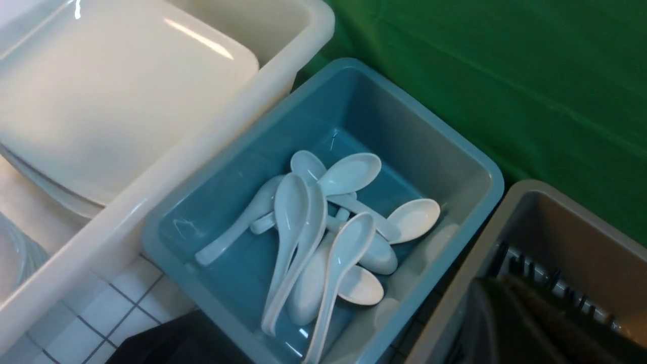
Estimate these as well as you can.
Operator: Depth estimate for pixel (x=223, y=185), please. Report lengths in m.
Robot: roughly 0.453 meters
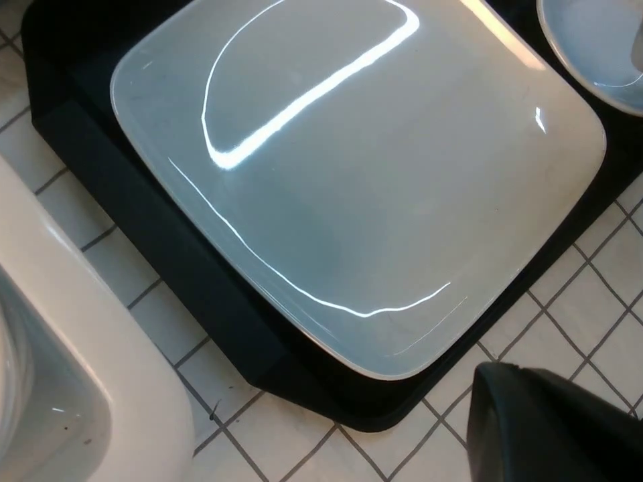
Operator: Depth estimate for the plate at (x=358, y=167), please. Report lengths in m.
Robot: roughly 0.362 meters
